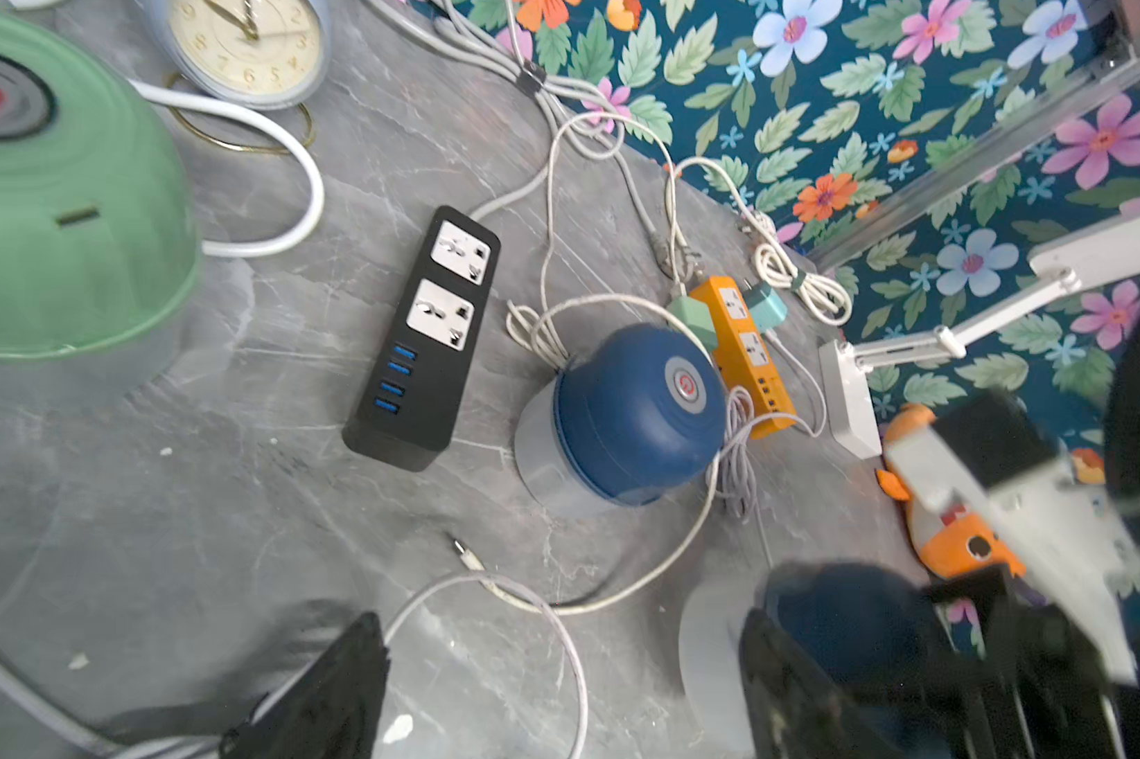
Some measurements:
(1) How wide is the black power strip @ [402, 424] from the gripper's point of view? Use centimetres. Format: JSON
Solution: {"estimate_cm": 4.6}
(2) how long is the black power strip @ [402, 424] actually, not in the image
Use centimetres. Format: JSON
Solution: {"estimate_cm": 15.7}
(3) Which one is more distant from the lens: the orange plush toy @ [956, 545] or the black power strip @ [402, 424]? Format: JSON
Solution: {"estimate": "orange plush toy"}
